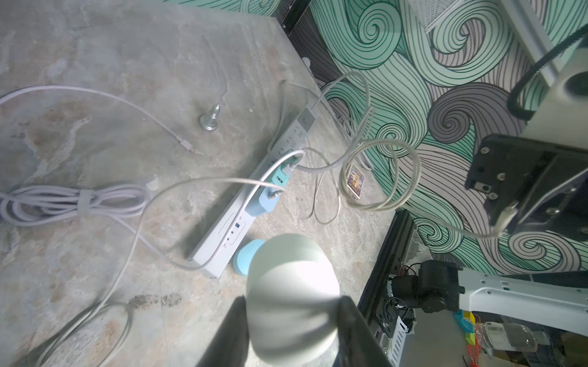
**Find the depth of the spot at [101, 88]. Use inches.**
Approx. 11.5 in.

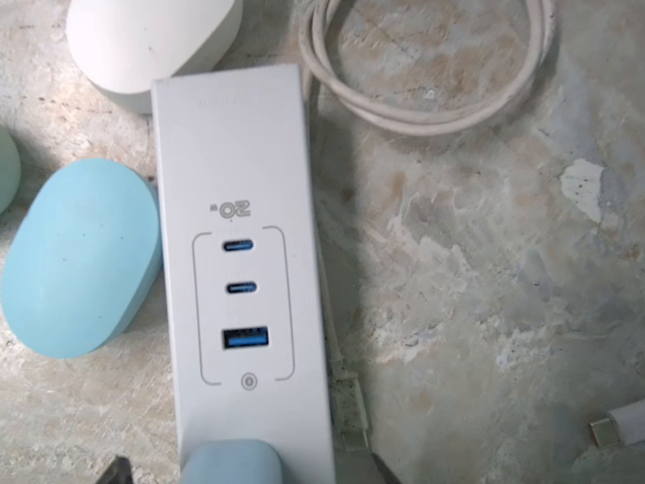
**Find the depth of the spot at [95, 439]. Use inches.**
Approx. 5.1 in.

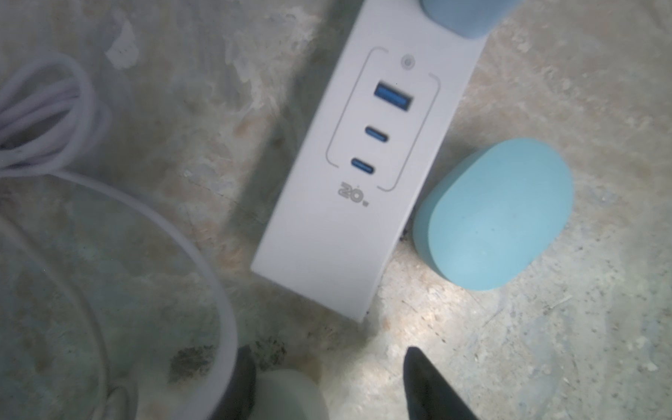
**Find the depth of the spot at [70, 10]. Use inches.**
Approx. 4.4 in.

